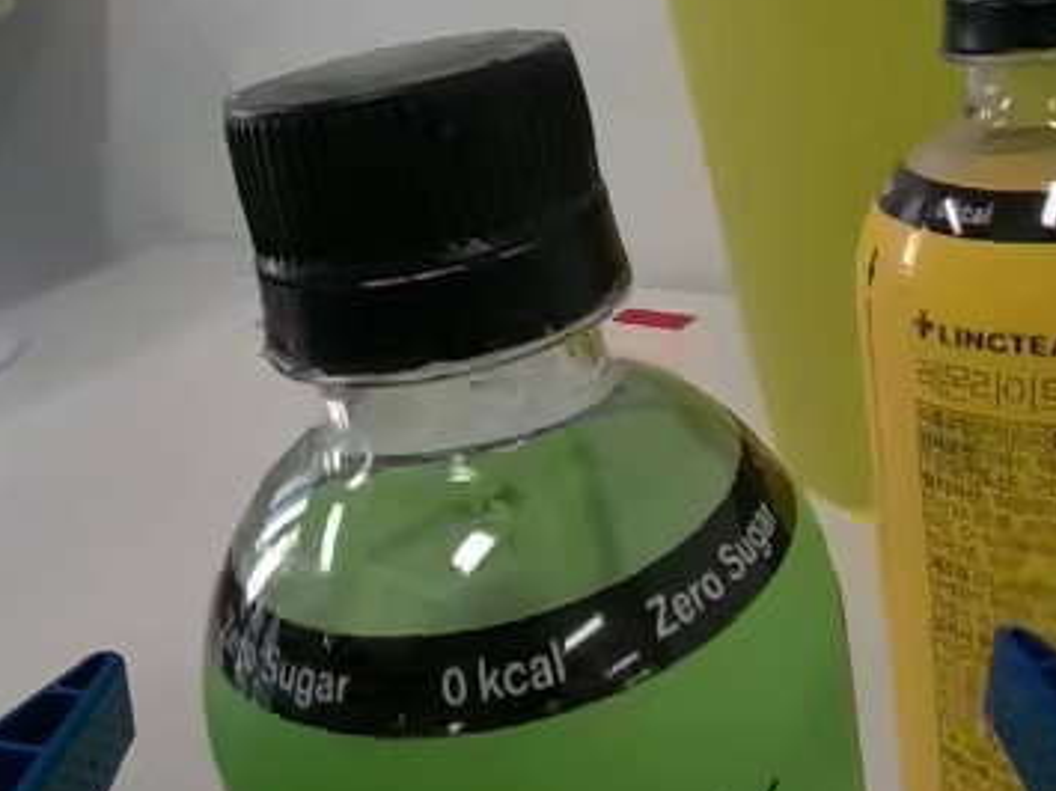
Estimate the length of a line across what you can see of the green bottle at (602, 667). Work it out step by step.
True span: about 5.8 cm
Endpoints: (207, 708), (846, 643)
Apparent span = sqrt((846 - 207)^2 + (708 - 643)^2) = 642 px
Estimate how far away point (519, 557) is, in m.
0.093
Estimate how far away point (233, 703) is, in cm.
10.1
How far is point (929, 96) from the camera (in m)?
0.315
